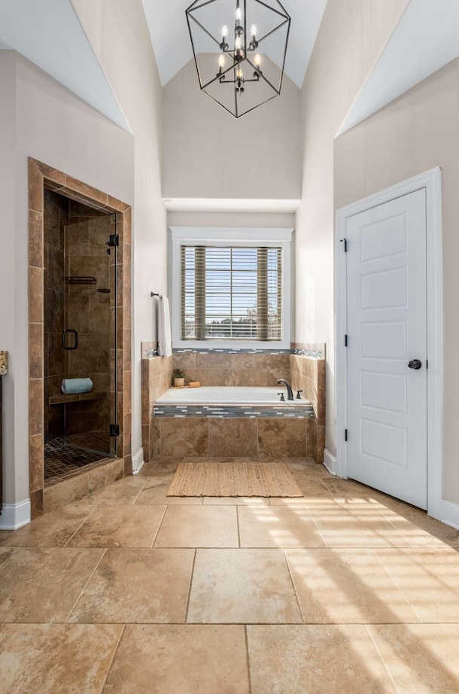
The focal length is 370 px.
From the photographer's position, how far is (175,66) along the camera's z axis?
3.91 meters

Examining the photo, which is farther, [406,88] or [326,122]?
[326,122]

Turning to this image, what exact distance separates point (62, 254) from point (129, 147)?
147 centimetres

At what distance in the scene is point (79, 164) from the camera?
8.31 ft

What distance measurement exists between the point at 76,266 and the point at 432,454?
367 centimetres

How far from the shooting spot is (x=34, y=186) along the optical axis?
223 cm

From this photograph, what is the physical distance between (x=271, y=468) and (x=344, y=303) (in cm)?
151

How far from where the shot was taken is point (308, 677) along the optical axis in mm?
1235

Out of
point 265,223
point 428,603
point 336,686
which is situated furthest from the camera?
point 265,223

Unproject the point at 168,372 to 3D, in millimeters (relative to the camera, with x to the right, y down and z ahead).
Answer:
(-699, 288, 4208)

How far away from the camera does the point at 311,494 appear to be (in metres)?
2.66

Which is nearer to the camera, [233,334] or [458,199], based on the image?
[458,199]

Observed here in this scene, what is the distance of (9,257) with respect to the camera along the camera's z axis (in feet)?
7.07

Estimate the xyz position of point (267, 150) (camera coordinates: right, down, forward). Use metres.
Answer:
(0.42, -2.14, 4.03)

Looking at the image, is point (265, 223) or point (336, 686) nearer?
point (336, 686)

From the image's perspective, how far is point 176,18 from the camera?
3441 millimetres

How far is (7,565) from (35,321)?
1.32m

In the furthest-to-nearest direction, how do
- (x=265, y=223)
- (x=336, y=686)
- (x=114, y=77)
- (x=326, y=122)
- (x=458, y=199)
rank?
(x=265, y=223) → (x=326, y=122) → (x=114, y=77) → (x=458, y=199) → (x=336, y=686)

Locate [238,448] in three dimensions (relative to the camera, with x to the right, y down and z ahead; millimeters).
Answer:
(88, 940, 3433)

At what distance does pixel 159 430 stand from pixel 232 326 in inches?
67.8

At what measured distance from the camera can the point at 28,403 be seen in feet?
7.32

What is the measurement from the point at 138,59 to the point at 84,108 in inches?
36.7

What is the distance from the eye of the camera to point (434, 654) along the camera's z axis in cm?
133
